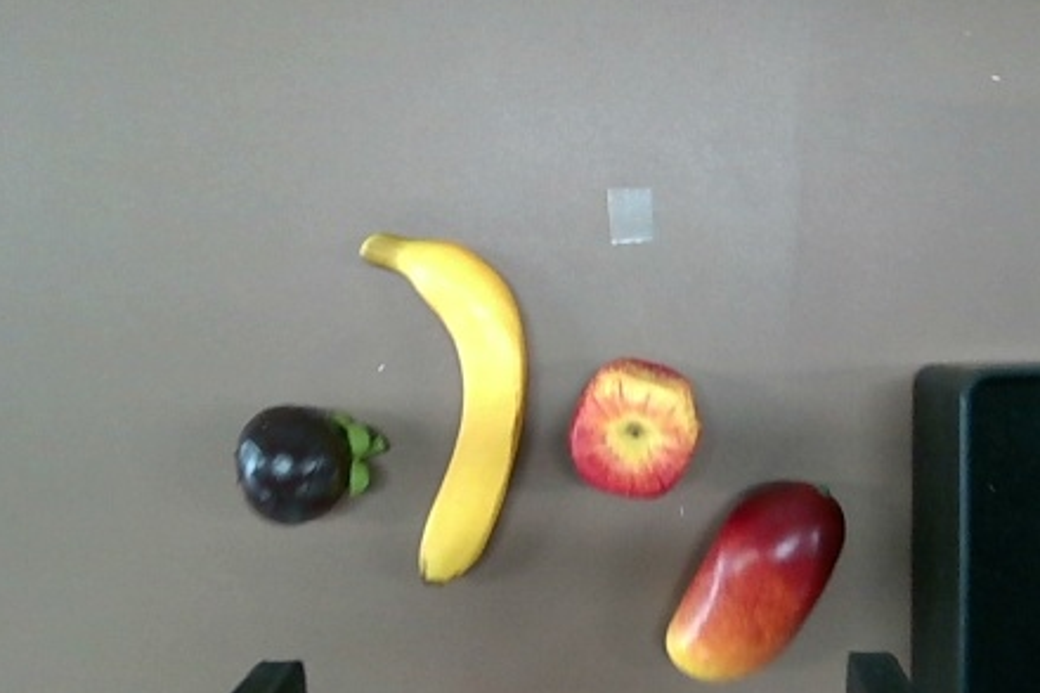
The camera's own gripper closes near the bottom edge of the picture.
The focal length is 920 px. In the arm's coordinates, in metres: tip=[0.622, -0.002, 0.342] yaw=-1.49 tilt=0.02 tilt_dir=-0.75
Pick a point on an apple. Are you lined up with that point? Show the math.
Apple: at (634, 424)
Where the gripper would land: (612, 414)
Offset right in the picture ≈ 0.011 m
Offset up in the picture ≈ -0.005 m
Picture right, in the arm's axes = (cos(yaw), sin(yaw)) = (cos(-1.49), sin(-1.49)) = (0.081, -0.997)
Picture up, in the arm's axes = (-sin(yaw), cos(yaw)) = (0.997, 0.081)
Move = offset right × picture right + offset up × picture up = 0.011 × (0.081, -0.997) + (-0.005) × (0.997, 0.081) = (-0.004, -0.011) m
Goal = tip + move = (0.622, -0.002) + (-0.004, -0.011) = (0.618, -0.013) m
Distance to move = √((-0.004)² + (-0.011)²) = 0.012 m
Lined up (within 0.02 m)? 0.012 < 0.02, so yes
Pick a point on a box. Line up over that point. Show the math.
Box: at (934, 538)
Where the gripper would land: (612, 414)
Offset right in the picture ≈ 0.164 m
Offset up in the picture ≈ -0.069 m
Picture right, in the arm's axes = (cos(yaw), sin(yaw)) = (cos(-1.49), sin(-1.49)) = (0.081, -0.997)
Picture up, in the arm's axes = (-sin(yaw), cos(yaw)) = (0.997, 0.081)
Move = offset right × picture right + offset up × picture up = 0.164 × (0.081, -0.997) + (-0.069) × (0.997, 0.081) = (-0.056, -0.169) m
Goal = tip + move = (0.622, -0.002) + (-0.056, -0.169) = (0.566, -0.171) m
Distance to move = √((-0.056)² + (-0.169)²) = 0.178 m
Lined up to begin with (within 0.02 m)? 0.178 ≥ 0.02, so no
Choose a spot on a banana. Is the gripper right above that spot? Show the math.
Banana: at (471, 407)
Where the gripper would land: (612, 414)
Offset right in the picture ≈ -0.074 m
Offset up in the picture ≈ 0.002 m
Picture right, in the arm's axes = (cos(yaw), sin(yaw)) = (cos(-1.49), sin(-1.49)) = (0.081, -0.997)
Picture up, in the arm's axes = (-sin(yaw), cos(yaw)) = (0.997, 0.081)
Move = offset right × picture right + offset up × picture up = -0.074 × (0.081, -0.997) + 0.002 × (0.997, 0.081) = (-0.004, 0.074) m
Goal = tip + move = (0.622, -0.002) + (-0.004, 0.074) = (0.618, 0.072) m
Distance to move = √((-0.004)² + 0.074²) = 0.074 m
Lined up (within 0.02 m)? 0.074 ≥ 0.02, so no
